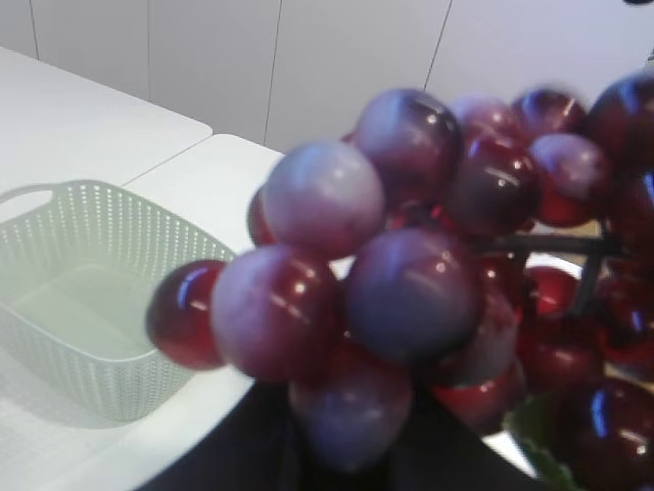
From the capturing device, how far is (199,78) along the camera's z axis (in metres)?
1.398

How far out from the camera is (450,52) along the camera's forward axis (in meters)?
1.126

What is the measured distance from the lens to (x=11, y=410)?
0.379 metres

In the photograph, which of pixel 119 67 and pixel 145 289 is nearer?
pixel 145 289

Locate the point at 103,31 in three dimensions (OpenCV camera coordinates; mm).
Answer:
(-553, -487, 1253)

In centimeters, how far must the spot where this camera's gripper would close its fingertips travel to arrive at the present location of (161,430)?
32.2

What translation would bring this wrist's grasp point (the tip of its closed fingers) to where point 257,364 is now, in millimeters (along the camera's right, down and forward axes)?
(-13, -10, -42)

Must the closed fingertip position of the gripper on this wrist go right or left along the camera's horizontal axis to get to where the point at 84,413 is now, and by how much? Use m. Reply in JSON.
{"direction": "left", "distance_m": 0.188}

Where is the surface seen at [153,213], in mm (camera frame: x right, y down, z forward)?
(-161, -14, 469)

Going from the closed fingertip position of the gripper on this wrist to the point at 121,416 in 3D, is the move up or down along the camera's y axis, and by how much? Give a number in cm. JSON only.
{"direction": "down", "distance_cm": 10.8}

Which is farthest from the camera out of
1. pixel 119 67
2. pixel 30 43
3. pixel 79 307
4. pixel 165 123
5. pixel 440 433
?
pixel 119 67

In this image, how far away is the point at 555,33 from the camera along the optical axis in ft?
3.386

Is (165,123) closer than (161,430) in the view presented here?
No

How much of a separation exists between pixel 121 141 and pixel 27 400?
42.1cm

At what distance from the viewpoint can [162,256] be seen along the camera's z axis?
484 millimetres

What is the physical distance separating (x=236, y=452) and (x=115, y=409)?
0.344 m

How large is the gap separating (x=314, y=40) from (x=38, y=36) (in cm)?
60.8

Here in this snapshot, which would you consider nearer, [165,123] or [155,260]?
[155,260]

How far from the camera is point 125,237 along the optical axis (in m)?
0.497

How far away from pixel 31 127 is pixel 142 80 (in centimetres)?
80.9

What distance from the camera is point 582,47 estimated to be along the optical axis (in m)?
1.027

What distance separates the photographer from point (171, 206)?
2.027ft

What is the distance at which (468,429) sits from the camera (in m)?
0.077

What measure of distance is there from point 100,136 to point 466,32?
78.3cm

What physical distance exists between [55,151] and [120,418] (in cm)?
42.4

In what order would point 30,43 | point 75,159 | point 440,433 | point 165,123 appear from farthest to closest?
point 30,43 → point 165,123 → point 75,159 → point 440,433

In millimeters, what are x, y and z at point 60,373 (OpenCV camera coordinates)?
(-186, 102, 355)
